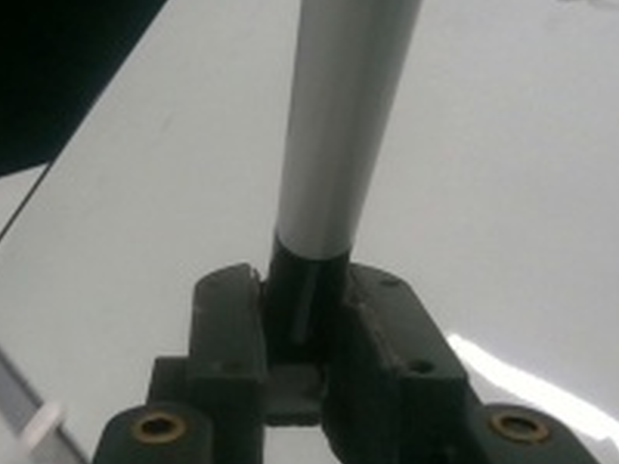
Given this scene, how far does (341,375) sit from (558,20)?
188 millimetres

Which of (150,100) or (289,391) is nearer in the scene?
(289,391)

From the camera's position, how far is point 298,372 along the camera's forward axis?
0.10 metres

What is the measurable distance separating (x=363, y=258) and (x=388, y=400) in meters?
0.15

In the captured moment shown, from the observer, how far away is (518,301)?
198 mm

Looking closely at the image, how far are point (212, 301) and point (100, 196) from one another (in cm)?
24.3

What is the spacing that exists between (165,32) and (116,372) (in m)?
0.19

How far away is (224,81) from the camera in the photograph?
1.022 ft

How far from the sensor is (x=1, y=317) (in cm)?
31.2

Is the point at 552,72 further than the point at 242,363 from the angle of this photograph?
Yes

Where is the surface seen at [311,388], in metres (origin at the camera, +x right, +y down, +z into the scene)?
(0.000, 0.023, 0.098)

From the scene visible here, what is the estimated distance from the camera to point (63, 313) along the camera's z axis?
0.29m

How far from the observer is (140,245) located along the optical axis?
28.7cm

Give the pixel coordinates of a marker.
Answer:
(351,85)

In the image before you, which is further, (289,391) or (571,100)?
(571,100)

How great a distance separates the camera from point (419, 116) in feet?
0.81

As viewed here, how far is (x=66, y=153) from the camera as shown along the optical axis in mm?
350

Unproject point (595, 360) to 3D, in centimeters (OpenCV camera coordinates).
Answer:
(7.3, 3.4, 18.1)
